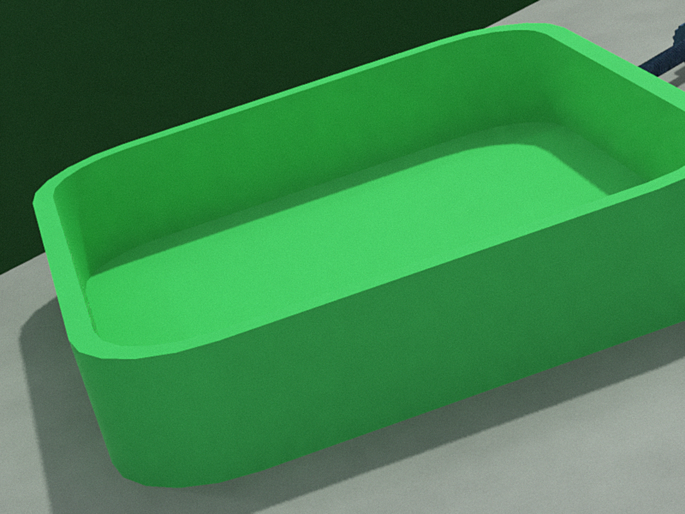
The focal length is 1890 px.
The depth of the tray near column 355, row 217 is 70 cm.
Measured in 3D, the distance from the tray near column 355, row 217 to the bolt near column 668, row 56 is 15 cm.
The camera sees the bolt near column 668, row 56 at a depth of 75 cm.
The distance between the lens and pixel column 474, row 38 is 74 cm.
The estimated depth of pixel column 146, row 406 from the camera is 53 cm.
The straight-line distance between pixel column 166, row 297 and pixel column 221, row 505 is 17 cm.
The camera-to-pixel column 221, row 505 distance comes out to 52 cm.
